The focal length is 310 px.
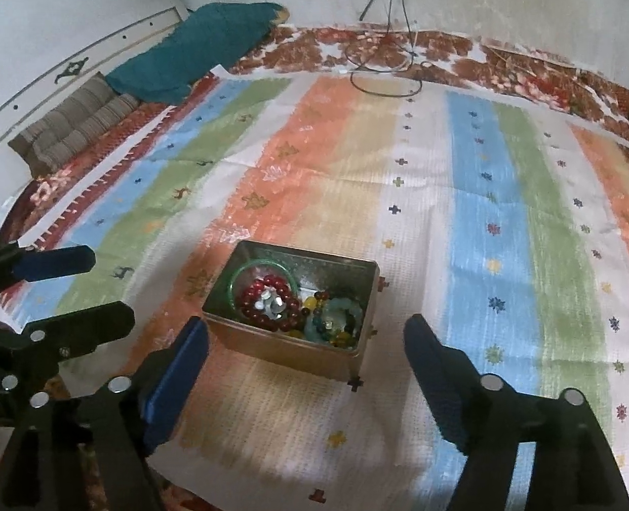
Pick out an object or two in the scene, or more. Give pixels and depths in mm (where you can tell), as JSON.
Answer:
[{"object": "green bangle", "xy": [239, 271]}, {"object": "red bead bracelet", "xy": [250, 300]}, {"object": "striped cushion", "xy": [78, 125], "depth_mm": 626}, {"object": "teal bead bracelet", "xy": [338, 313]}, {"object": "open metal tin", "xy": [281, 348], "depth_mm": 250}]

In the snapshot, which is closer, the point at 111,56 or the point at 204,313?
the point at 204,313

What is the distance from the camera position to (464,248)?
348 millimetres

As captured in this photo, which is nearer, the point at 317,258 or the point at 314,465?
the point at 314,465

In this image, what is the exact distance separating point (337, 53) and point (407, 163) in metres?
0.56

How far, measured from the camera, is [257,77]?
75.4cm

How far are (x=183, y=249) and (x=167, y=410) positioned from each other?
0.33m

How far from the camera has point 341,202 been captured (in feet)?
1.38

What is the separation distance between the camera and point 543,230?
35.1cm

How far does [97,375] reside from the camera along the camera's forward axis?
10.66 inches

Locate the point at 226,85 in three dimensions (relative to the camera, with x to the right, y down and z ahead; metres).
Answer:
(-0.246, -0.471, 0.749)

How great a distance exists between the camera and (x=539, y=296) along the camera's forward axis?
0.971 feet

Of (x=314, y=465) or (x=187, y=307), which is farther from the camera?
(x=187, y=307)

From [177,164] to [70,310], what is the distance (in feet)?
1.06

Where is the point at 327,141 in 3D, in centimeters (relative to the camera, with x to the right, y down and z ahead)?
(2.3, -19.6, 51.3)

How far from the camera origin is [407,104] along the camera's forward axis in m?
0.58

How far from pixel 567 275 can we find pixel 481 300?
0.15m

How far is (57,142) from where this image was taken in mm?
579
